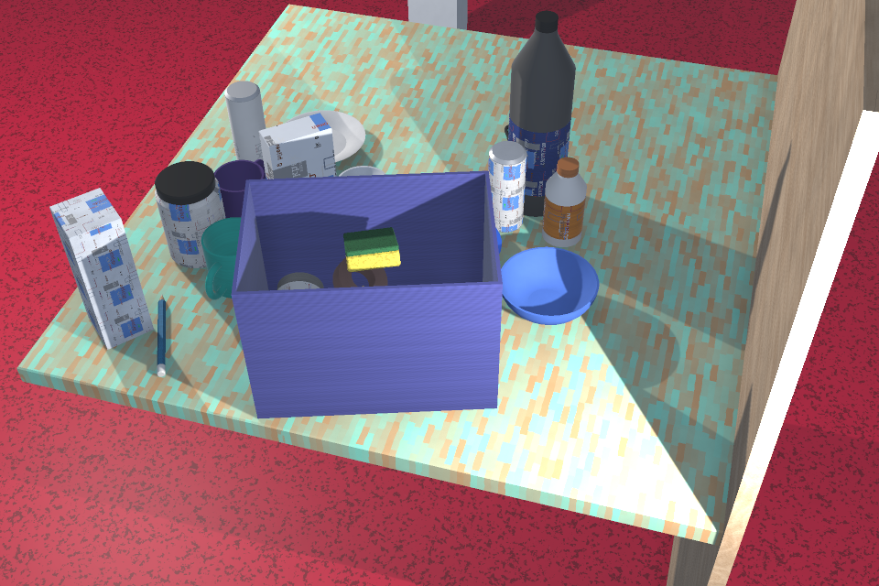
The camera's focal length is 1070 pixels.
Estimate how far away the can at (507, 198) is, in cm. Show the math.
Actual size ≈ 13.8 cm
Edges: (507, 141), (507, 232)
Apparent size = 232 − 141 = 91 px
Depth = focal length × actual size ÷ apparent size = 1070 × 13.8 ÷ 91 = 162.3 cm
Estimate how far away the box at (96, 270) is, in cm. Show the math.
Actual size ≈ 7.3 cm
Edges: (75, 278), (132, 258)
Apparent size = √((132 − 75)² + (278 − 258)²) = 60 px
Depth = focal length × actual size ÷ apparent size = 1070 × 7.3 ÷ 60 = 130.2 cm
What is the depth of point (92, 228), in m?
1.29
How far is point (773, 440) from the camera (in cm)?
106.4
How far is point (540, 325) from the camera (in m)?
1.44
